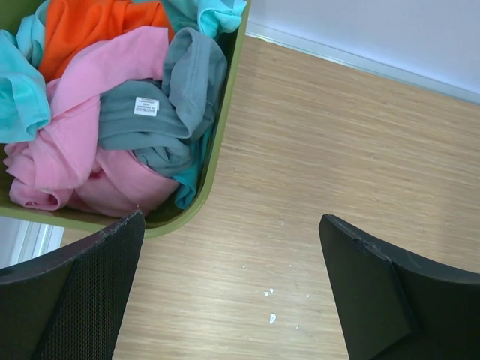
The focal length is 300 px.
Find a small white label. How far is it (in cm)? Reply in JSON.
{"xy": [146, 106], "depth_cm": 32.3}
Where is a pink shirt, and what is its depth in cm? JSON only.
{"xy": [82, 127], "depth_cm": 30.5}
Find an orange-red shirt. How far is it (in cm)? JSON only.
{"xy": [90, 25], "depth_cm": 34.3}
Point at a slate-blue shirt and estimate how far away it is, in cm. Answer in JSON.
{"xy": [176, 90], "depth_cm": 31.7}
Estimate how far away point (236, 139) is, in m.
0.503
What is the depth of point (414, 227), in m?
0.551
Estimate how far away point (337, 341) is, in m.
0.499
